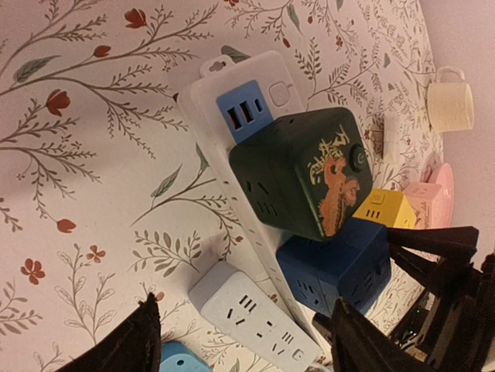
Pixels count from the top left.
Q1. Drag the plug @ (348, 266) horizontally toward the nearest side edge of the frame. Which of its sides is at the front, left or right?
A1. right

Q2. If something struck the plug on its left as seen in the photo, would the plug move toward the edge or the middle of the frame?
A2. the edge

